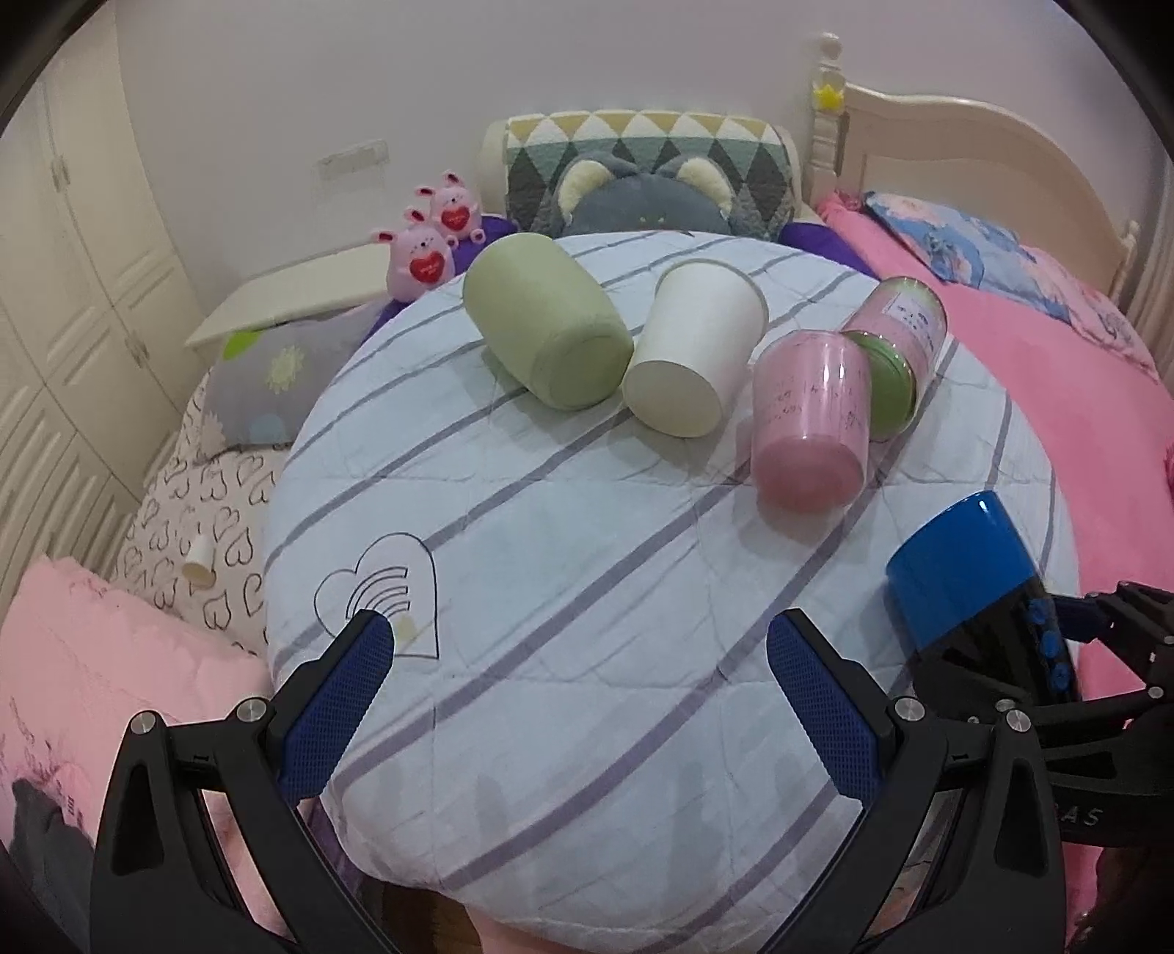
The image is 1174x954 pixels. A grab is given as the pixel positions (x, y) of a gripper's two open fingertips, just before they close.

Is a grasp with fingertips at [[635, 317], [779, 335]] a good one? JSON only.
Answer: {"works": true}

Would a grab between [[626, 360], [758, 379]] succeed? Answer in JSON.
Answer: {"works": false, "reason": "blocked"}

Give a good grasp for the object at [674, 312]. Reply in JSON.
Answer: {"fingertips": [[632, 313], [781, 346]]}

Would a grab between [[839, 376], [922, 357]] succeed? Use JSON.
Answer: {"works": false, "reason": "too_narrow"}

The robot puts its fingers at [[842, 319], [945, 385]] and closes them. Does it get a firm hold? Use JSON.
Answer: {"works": true}

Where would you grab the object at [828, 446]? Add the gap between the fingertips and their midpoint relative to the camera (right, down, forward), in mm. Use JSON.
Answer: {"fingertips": [[831, 328], [939, 409]], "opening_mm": 85, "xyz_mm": [180, -68, 215]}

